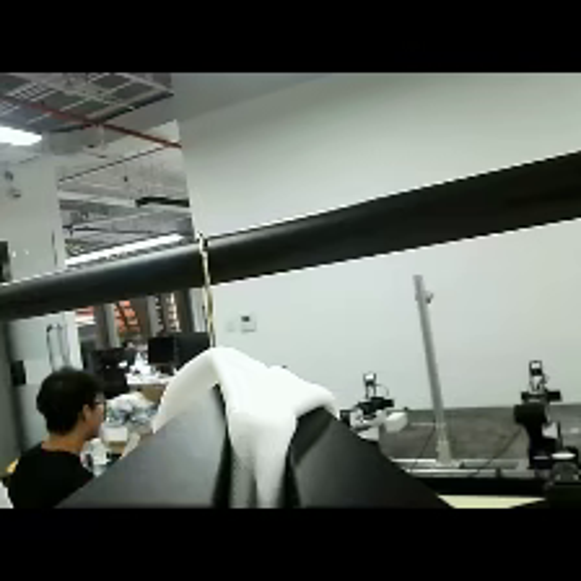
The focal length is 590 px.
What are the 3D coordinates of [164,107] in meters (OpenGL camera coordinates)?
(-0.702, 1.723, -4.773)

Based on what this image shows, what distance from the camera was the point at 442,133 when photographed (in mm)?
3293

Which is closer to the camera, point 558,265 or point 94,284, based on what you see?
point 94,284

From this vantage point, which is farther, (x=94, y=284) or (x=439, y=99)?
(x=439, y=99)

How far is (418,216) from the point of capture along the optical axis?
31.1 cm

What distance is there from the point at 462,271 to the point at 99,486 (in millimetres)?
3289

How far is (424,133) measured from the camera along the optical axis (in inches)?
131.48

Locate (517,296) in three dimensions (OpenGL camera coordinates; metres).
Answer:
(1.369, 0.130, -3.073)

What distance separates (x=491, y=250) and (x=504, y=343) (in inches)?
19.56

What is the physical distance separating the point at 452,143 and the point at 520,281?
839 mm

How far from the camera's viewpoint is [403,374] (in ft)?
10.606

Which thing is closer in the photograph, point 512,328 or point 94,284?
point 94,284

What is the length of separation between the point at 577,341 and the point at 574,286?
27.1 centimetres

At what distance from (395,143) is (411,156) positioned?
5.02 inches

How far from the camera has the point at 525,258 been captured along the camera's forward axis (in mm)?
3065

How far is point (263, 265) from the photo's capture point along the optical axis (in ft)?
1.186

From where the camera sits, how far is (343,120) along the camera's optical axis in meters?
3.588

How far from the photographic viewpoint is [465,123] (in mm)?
3239

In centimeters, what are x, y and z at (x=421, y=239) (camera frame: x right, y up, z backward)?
(8.9, 4.4, -31.4)

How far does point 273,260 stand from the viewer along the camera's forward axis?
35.7 cm

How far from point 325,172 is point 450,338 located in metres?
1.243
